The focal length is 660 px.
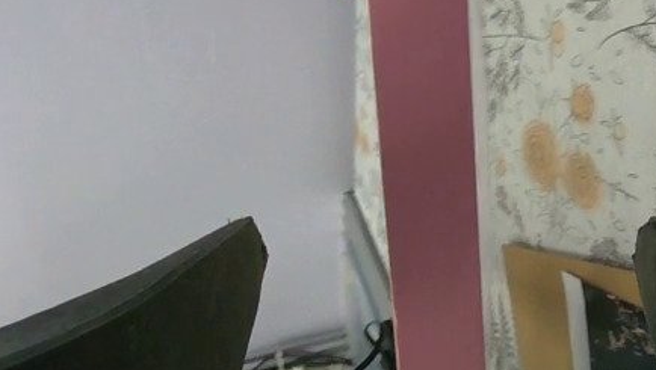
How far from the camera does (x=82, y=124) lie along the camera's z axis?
75.7 centimetres

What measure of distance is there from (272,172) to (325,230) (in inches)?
5.28

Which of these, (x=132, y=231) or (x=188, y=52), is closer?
(x=188, y=52)

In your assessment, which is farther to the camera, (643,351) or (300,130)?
(300,130)

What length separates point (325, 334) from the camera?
1041 mm

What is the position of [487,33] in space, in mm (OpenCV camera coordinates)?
(95, -91, 378)

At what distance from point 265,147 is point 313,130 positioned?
62 mm

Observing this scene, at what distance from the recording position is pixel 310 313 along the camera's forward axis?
1040 millimetres

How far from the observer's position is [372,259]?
80.6cm

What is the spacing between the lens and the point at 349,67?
783 mm

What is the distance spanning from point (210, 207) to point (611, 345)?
63.9 centimetres

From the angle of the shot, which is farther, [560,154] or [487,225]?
[487,225]

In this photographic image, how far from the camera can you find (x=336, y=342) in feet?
3.37

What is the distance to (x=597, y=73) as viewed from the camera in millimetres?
274

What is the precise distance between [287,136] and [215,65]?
0.430 ft

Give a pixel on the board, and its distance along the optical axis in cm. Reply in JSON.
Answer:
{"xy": [540, 348], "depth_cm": 37.3}

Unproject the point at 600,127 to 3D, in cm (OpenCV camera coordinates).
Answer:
(12.3, -2.6, 28.0)

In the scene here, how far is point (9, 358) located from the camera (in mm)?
76
